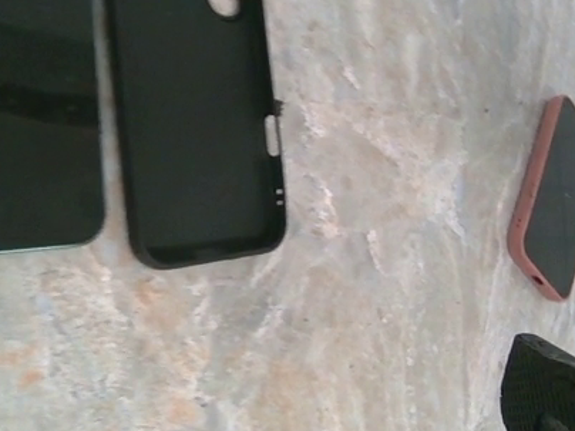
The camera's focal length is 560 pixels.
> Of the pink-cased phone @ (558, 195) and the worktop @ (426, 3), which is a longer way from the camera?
pink-cased phone
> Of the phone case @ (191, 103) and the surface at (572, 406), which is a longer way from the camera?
phone case @ (191, 103)
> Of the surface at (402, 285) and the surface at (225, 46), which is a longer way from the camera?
surface at (402, 285)
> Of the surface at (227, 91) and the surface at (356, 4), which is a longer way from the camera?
surface at (356, 4)
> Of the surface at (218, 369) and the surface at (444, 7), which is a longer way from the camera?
surface at (444, 7)
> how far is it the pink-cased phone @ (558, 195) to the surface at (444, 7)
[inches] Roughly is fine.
6
